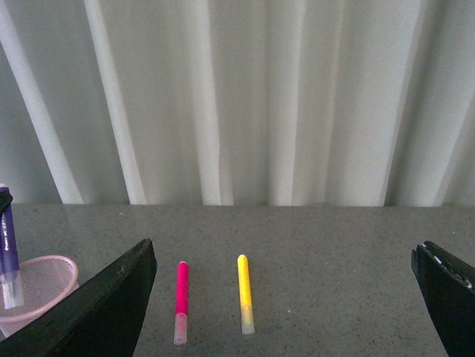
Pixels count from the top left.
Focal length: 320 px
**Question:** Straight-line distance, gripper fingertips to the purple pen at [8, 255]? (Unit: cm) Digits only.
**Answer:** 38.3

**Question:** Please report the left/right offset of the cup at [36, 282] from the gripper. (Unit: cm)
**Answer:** left by 27.6

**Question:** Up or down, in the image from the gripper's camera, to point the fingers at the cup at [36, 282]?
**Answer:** down

